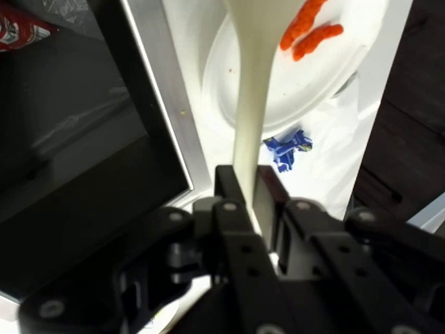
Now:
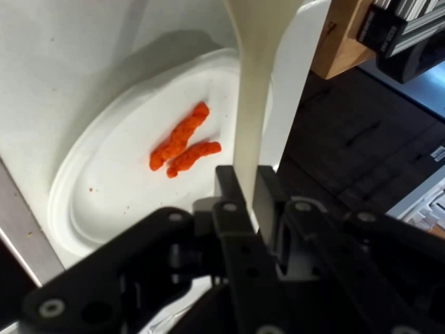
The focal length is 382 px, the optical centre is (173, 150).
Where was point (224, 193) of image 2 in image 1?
on the gripper
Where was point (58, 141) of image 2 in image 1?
[210, 16]
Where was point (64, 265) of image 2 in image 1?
[204, 151]
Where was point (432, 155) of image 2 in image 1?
out of view
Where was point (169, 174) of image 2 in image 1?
[296, 57]
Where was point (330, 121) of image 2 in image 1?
[429, 54]
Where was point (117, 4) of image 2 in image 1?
out of view
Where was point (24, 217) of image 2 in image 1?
[181, 93]
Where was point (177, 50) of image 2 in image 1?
out of view
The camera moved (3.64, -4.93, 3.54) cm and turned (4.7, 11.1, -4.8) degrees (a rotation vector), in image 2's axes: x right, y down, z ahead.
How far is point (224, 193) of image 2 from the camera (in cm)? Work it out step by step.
Same point in image 1: it moves with the camera, so can't triangulate
Estimated depth ≈ 14.3 cm
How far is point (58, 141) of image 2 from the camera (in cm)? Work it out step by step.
Same point in image 1: (210, 16)
Lens distortion: small
Without the rotation = (210, 16) rotated by (-4.7, -11.1, 4.8) degrees = (145, 51)
Disparity in y = 51 - 141 = -90 px
Pixels from centre = 51 - 150 = -99 px
Depth = (focal length * move down - pixels from centre * move ahead) / disparity = (382 * (-4.93) - (-99) * 3.54) / (-90) = (-1883.26 - (-350.46)) / (-90) = -1532.8 / (-90) = 17.0 cm
